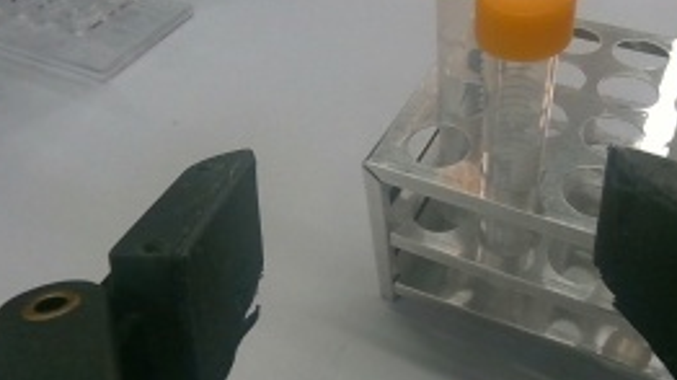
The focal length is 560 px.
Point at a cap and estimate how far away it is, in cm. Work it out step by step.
Position in the image: (525, 16)
Edge pixels: (476, 14), (574, 14)
Apparent size = 574 - 476 = 98 px
Physical size ≈ 2.0 cm
Distance = focal length × physical size / apparent size = 560 × 2.0 / 98 = 11.4 cm
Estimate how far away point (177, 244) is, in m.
0.072
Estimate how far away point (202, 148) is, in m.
0.281
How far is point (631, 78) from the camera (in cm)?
18.4
